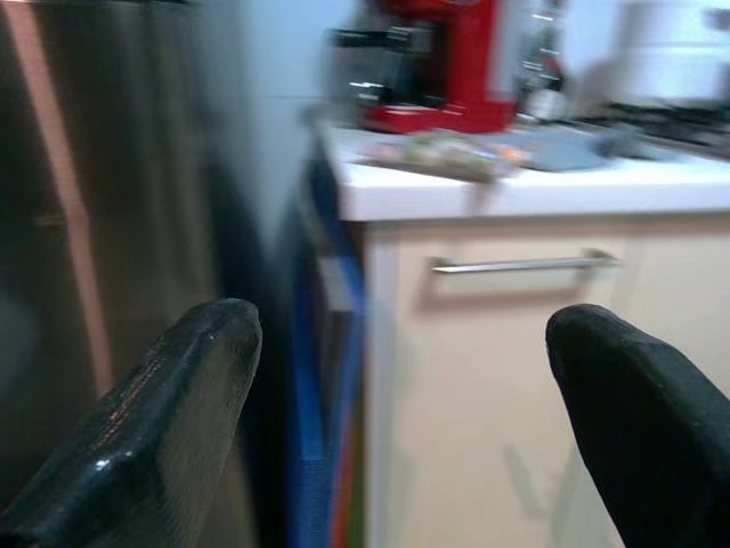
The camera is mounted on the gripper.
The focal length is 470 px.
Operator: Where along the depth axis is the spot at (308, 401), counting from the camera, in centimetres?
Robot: 46.8 centimetres
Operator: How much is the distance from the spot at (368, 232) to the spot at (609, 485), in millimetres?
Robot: 400 millimetres
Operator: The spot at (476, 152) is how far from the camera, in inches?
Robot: 18.5 inches
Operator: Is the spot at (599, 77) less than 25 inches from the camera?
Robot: No
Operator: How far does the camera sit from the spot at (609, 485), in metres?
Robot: 0.080 metres
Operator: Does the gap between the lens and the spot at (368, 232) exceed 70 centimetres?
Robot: No
